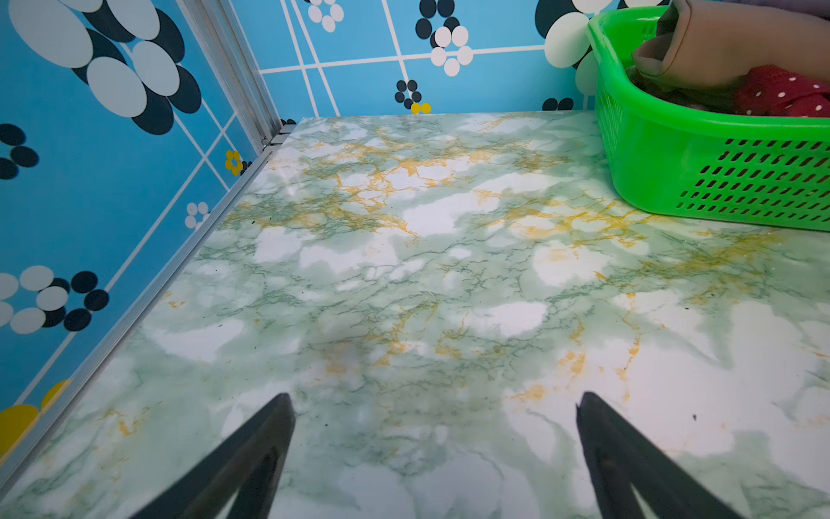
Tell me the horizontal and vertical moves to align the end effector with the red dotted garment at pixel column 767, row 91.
right by 24.3 centimeters, up by 8.6 centimeters

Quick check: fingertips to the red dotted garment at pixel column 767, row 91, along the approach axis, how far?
16.9 centimeters

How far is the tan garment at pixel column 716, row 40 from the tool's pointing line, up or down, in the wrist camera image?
up by 11.8 centimeters

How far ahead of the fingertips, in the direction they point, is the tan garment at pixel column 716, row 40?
20.2 centimeters

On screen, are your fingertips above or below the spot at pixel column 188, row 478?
above

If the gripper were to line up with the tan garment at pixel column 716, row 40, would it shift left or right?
right

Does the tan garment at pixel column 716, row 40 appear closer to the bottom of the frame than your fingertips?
no

